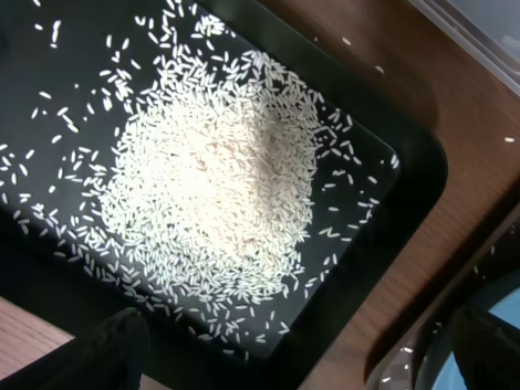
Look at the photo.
State the lateral offset of the black tray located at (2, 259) with respect to the gripper tips. Reply in plain English.
Answer:
15.8 cm left, more or less.
How far away along the pointing direction is the black tray from the gripper fingertips? Reply in plain English.
Answer:
I'd say 8.7 cm.
